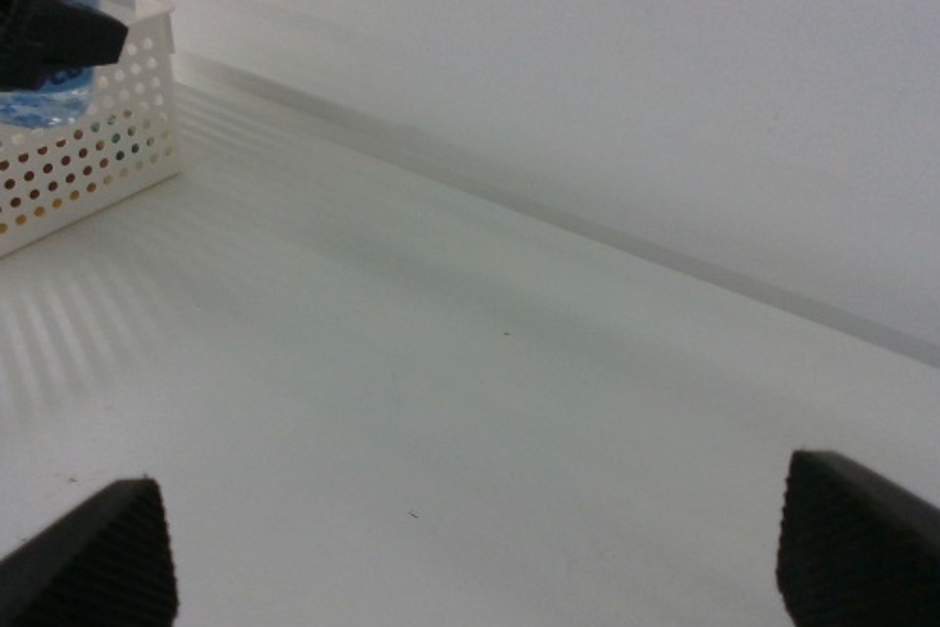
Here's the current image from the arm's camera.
### How much further along its pointing direction must the tool tip go to reach the level of the bottle? Answer in m. Round it.
0.33

### Looking at the image, does the bottle sit to the right of the end effector?
No

### As viewed from the wrist camera, by how much is the bottle above or below the gripper's line? Answer in m. Round it. Positive means up.
+0.03

